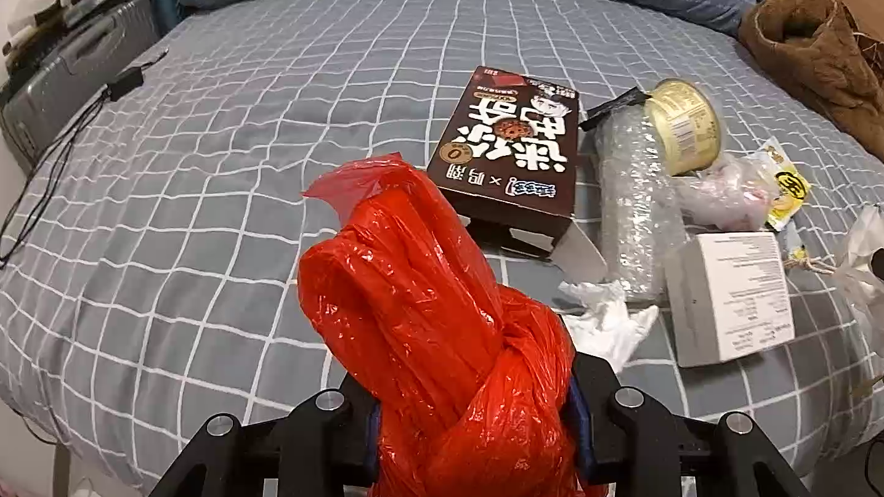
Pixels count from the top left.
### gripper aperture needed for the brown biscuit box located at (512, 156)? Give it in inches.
About 3.5 inches.

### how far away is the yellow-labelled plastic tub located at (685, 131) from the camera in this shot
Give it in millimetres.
Looks like 250 millimetres.

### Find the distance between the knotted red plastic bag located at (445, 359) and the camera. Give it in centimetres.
About 7.9 centimetres from the camera.

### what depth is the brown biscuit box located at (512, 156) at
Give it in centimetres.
Close to 23.7 centimetres.

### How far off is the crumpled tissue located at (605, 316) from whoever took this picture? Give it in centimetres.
It's 18.0 centimetres away.

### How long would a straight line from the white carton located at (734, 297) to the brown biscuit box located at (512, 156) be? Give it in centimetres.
Around 15.9 centimetres, point to point.

